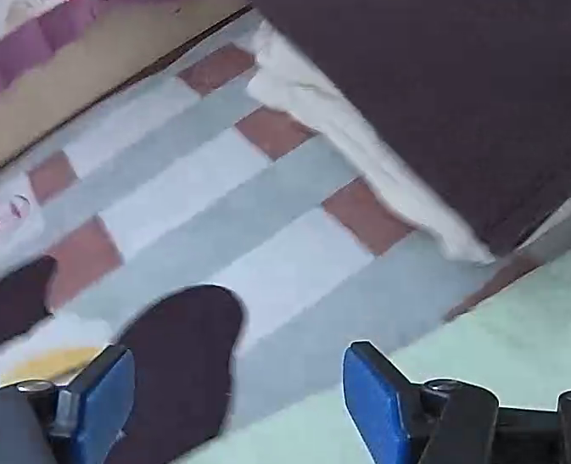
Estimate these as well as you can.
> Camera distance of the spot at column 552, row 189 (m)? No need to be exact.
Roughly 0.30 meters from the viewpoint.
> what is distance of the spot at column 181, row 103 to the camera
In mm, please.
It's 574 millimeters away.
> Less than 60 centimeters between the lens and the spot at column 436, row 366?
yes
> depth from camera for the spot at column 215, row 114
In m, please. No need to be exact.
Maybe 0.54 meters.
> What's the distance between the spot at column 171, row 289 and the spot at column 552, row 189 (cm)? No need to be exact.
25 centimeters
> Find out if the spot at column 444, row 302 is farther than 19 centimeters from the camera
yes
